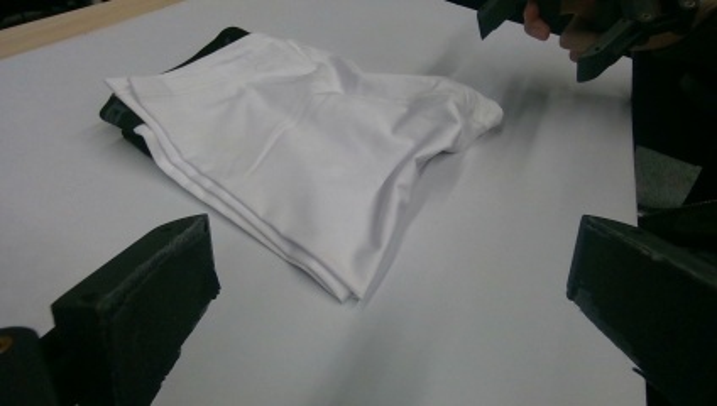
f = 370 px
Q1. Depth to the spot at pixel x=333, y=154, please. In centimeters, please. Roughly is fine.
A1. 27 cm

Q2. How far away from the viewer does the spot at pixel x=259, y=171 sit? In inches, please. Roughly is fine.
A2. 10 in

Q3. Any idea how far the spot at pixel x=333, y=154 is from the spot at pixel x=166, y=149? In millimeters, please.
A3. 114 mm

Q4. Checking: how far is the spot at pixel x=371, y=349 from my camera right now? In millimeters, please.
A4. 181 mm

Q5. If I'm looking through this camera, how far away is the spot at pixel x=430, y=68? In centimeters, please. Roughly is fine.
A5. 39 cm

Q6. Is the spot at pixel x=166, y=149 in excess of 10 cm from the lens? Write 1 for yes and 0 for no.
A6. 1

